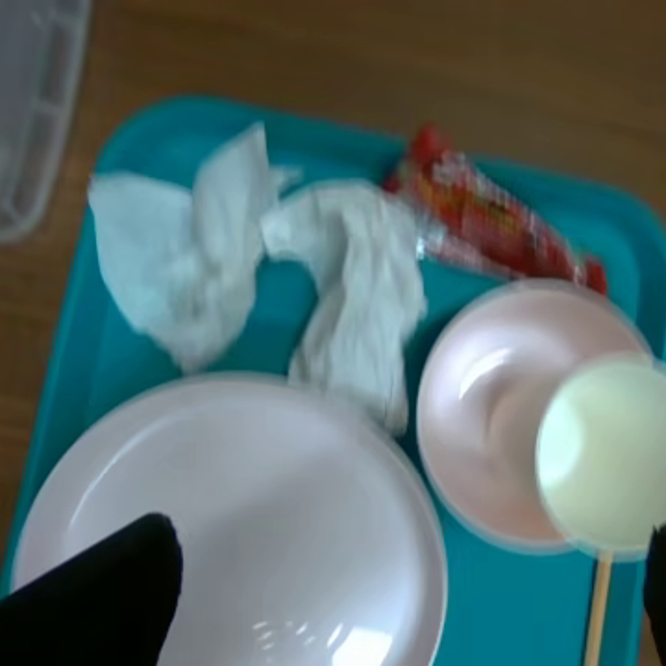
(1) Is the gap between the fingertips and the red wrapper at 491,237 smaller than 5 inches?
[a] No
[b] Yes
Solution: [a]
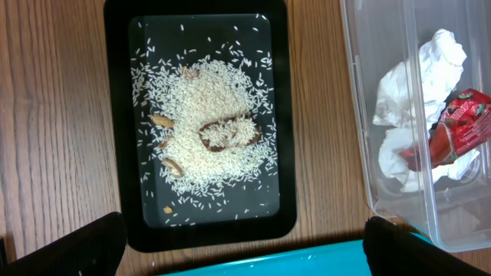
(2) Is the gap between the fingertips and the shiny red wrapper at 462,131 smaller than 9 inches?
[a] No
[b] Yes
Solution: [a]
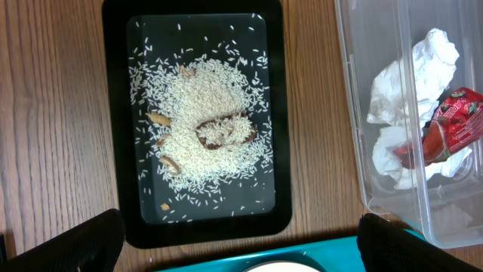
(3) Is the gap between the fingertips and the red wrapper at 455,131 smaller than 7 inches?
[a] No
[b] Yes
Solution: [a]
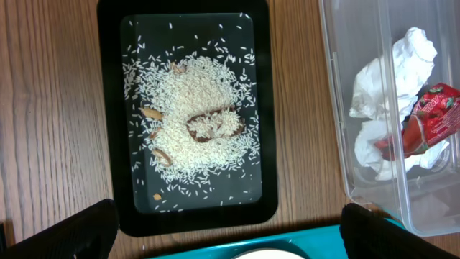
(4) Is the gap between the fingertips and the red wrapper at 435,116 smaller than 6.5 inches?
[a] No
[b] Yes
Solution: [a]
